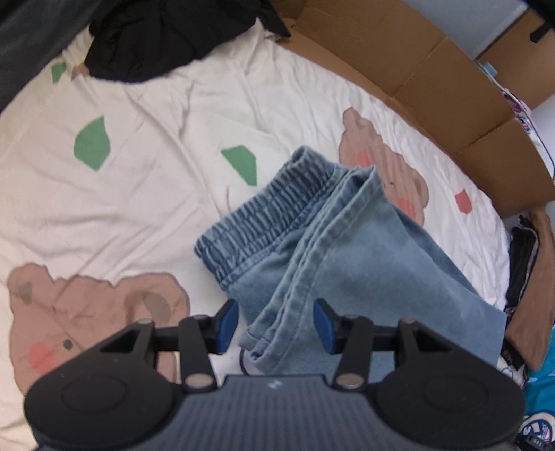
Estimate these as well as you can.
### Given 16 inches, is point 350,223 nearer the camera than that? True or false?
true

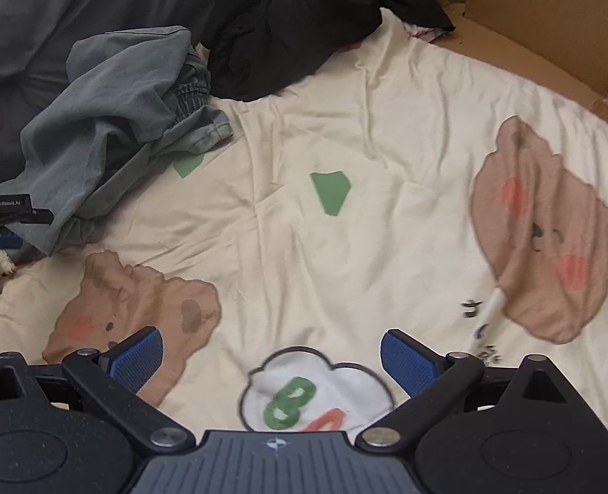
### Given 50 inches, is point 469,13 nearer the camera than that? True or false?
true

